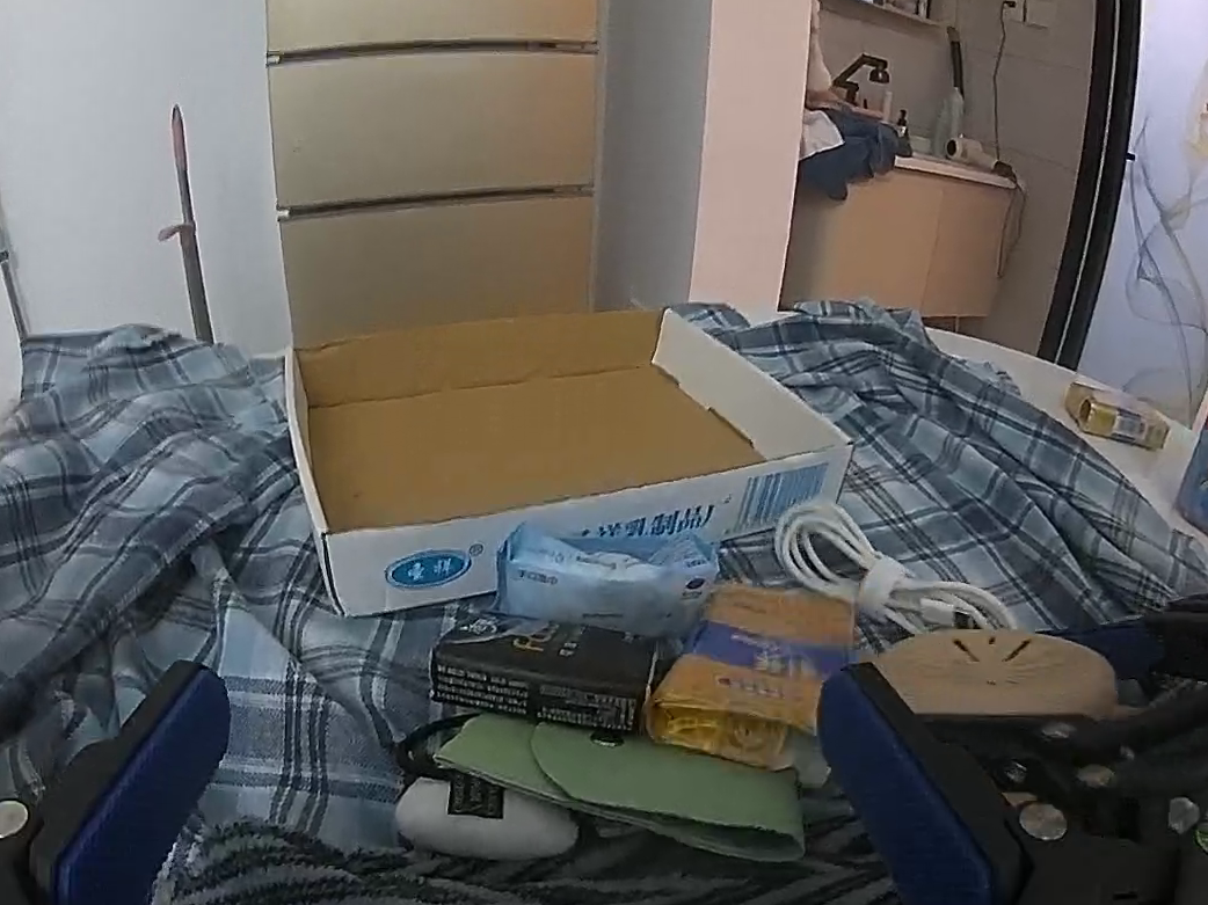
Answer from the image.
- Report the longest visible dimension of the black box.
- 6.5 centimeters
